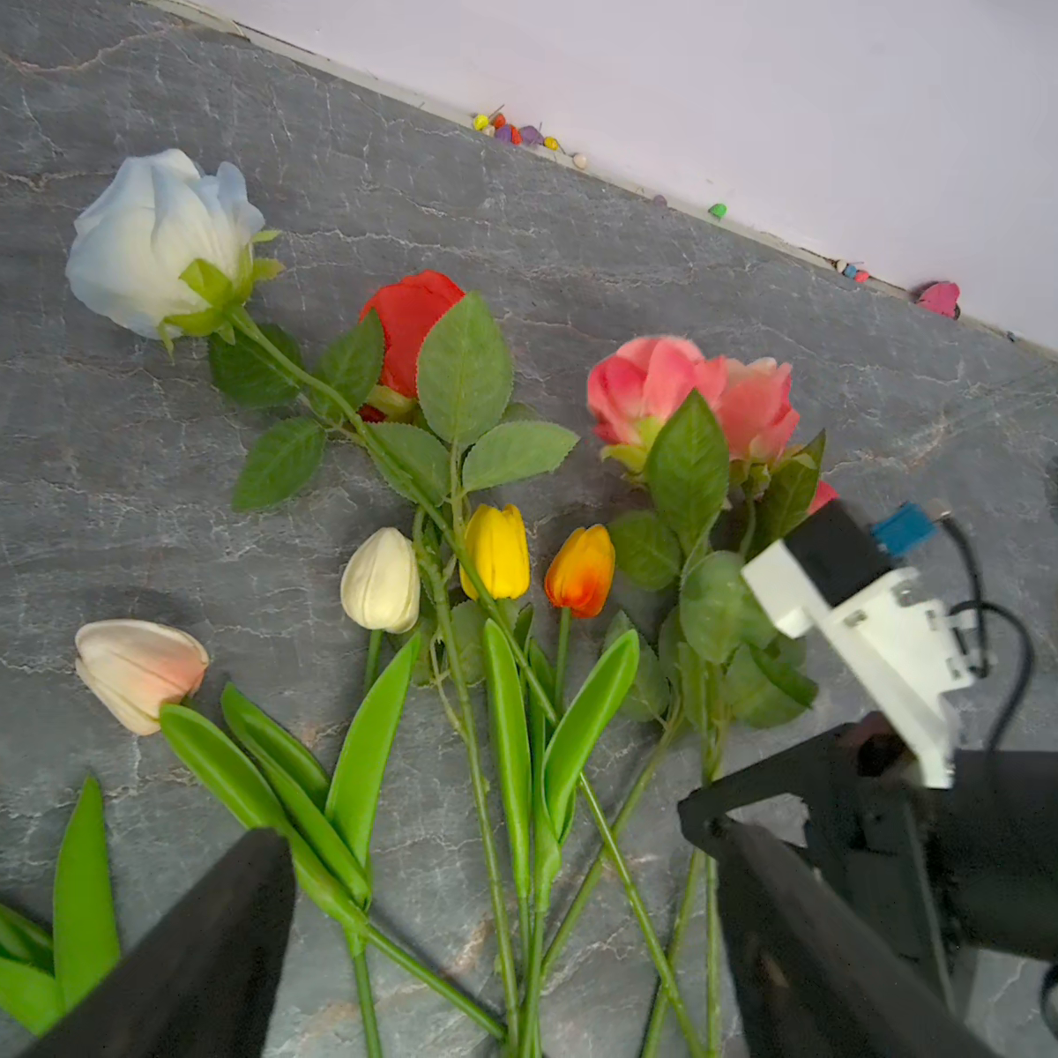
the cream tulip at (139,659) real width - 44 millimeters.
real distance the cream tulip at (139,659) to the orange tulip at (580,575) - 195 millimeters.
